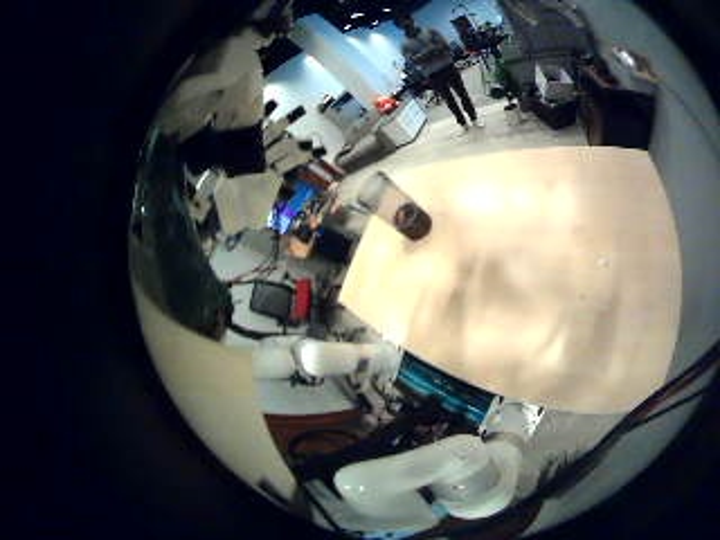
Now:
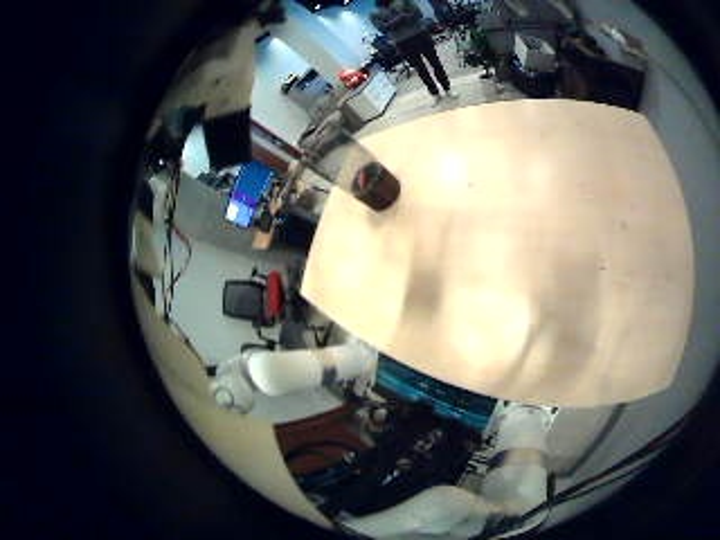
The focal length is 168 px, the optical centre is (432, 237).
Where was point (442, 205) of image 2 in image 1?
[463, 241]
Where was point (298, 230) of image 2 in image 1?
[332, 243]
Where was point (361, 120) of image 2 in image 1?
[394, 145]
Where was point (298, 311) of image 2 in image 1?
[322, 316]
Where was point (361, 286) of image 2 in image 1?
[395, 298]
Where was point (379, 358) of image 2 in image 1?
[403, 357]
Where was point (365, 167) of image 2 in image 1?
[404, 206]
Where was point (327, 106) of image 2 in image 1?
[361, 129]
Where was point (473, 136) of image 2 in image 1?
[491, 183]
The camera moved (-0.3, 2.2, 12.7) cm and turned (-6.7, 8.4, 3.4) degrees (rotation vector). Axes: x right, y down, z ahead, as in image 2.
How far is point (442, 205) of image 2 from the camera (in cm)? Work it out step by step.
Same point in image 1: (463, 241)
Lens distortion: small
Without the rotation = (463, 241) rotated by (6.7, -8.4, -3.4) degrees = (438, 220)
Parallax in y = 220 − 205 = 15 px
Pixels from centre = 220 − 237 = -17 px
Depth = (focal length × move down − pixels from centre × move ahead) / parallax = (168 × 2.2 − (-17) × 12.7) / 15 = (369.6 − (-215.9)) / 15 = 585.5 / 15 = 39.0 cm
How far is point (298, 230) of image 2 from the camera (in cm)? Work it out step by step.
Same point in image 1: (332, 243)
Lens distortion: too large to triangulate
Depth by eye ≈ 175.6 cm
